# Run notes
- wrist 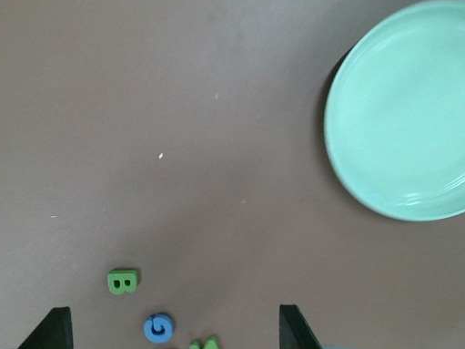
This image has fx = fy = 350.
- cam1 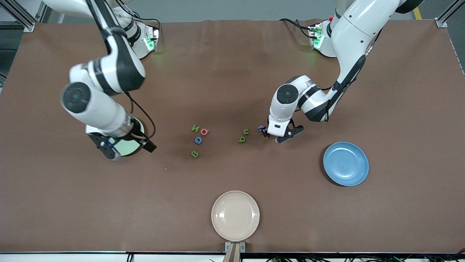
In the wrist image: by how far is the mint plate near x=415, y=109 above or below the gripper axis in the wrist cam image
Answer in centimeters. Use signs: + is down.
-11.1
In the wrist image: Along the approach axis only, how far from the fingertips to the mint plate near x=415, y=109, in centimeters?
19.1
